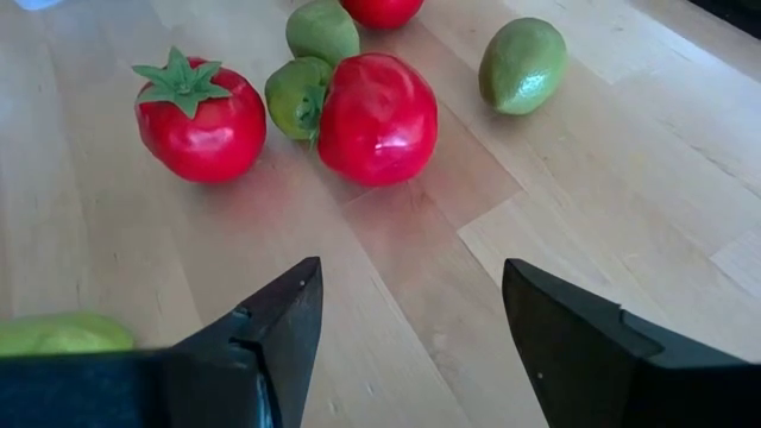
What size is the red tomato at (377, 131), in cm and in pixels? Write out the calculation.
Real span ≈ 6.5 cm
Opposite edges: (363, 183), (397, 58)
Span in pixels = √((397 − 363)² + (183 − 58)²) = 130 px
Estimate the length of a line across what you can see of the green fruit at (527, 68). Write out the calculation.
Real span ≈ 4.6 cm
Opposite edges: (486, 53), (560, 81)
Span in pixels = √((560 − 486)² + (81 − 53)²) = 79 px
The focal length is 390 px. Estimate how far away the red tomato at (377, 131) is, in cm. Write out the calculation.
Distance = focal length × real span / span in pixels = 390 × 6.5 / 130 = 19.5 cm
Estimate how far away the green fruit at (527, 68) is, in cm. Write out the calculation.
Distance = focal length × real span / span in pixels = 390 × 4.6 / 79 = 22.7 cm
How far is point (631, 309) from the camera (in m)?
0.182
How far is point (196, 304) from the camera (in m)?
0.207
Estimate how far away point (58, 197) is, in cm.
25.3
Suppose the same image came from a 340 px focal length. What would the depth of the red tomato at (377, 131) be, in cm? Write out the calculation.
Distance = focal length × real span / span in pixels = 340 × 6.5 / 130 = 17.0 cm
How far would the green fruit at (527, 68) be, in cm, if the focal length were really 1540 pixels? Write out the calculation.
Distance = focal length × real span / span in pixels = 1540 × 4.6 / 79 = 89.7 cm
